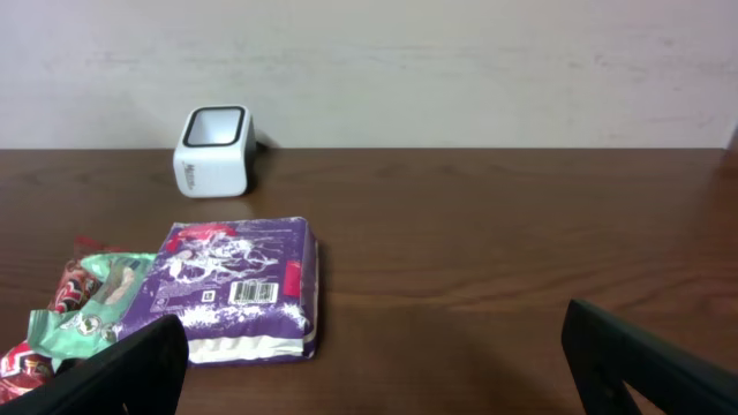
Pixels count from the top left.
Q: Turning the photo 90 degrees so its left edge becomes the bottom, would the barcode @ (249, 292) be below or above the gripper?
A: Below.
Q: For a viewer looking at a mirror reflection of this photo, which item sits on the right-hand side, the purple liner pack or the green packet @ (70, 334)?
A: The green packet.
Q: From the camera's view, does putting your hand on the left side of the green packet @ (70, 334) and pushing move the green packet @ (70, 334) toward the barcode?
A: Yes.
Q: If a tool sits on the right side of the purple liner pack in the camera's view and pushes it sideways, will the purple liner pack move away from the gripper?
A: Yes.
